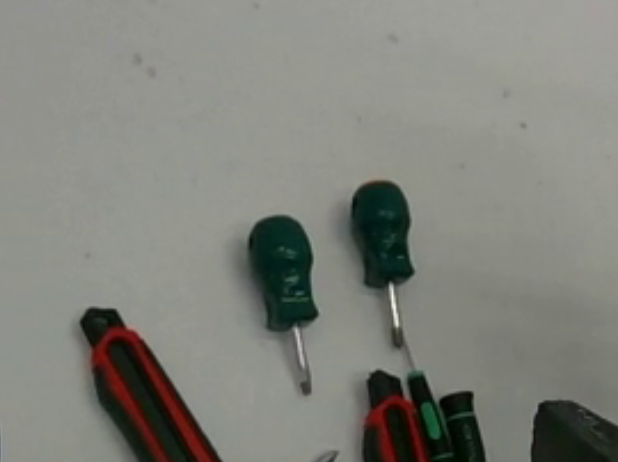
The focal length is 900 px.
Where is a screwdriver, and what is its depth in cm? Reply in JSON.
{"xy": [378, 204], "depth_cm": 50.1}
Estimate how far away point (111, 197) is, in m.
0.475
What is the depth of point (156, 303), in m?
0.457
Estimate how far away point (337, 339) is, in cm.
48.7
